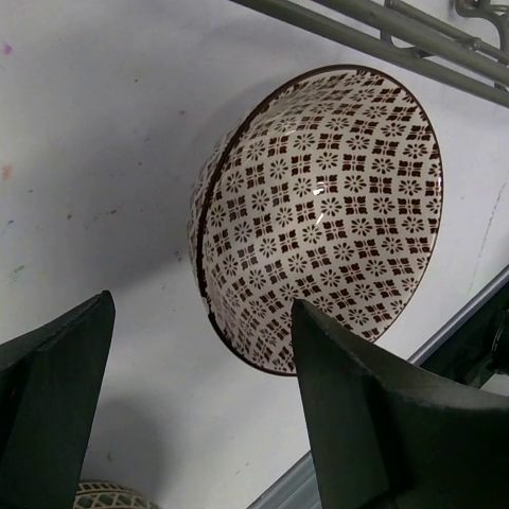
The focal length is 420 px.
1. Is the red-white lattice bowl at (317, 198) right of the gripper or left of it?
(A) left (B) right
B
2. In gripper-forward terms, how far away is the red-white lattice bowl at (317, 198) from the tips?
(A) 3.4 centimeters (B) 14.8 centimeters (C) 7.1 centimeters
C
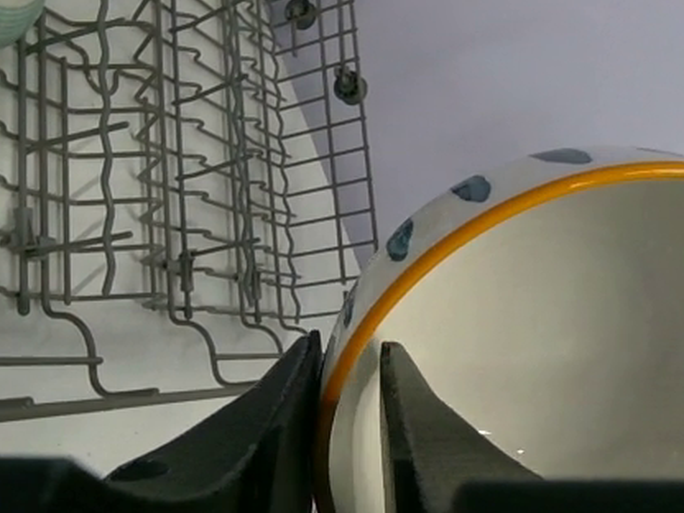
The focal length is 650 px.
3. Is the dish rack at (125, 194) right of the gripper or left of it?
(A) right (B) left
B
4. In gripper-forward terms, how far away is the dish rack from the tips?
(A) 48.8 centimeters (B) 23.0 centimeters
B
